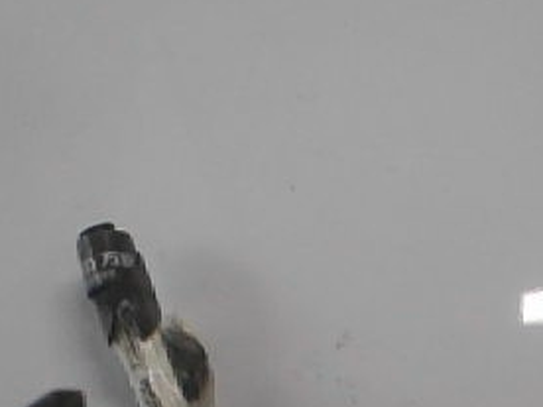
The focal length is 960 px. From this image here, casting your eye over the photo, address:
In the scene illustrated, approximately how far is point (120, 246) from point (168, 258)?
0.095 feet

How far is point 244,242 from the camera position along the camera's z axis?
0.372 meters

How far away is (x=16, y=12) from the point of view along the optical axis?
1.313 ft

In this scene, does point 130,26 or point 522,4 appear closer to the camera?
point 522,4

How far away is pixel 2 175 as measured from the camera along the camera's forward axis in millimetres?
392

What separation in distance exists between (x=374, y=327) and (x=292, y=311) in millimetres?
32

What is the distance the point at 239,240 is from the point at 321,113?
5.9 centimetres

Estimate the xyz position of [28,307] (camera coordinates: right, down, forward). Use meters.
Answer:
(-0.092, 0.040, 0.382)

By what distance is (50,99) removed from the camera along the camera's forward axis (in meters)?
0.393

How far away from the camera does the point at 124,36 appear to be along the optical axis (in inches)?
15.42

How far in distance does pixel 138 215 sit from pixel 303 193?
2.53 inches

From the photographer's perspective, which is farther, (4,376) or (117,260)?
(4,376)

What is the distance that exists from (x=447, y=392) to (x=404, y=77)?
0.121 meters

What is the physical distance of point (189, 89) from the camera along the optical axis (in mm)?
384

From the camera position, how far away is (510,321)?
0.349 meters

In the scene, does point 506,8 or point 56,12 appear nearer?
point 506,8

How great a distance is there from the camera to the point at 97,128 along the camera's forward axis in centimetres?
38.8

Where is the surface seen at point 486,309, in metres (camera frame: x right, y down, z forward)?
(0.080, 0.039, 0.351)

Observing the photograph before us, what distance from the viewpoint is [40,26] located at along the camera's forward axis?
0.398 m

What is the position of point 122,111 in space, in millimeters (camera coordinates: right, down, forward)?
(-57, -36, 388)

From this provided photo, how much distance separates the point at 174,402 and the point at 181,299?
0.146ft
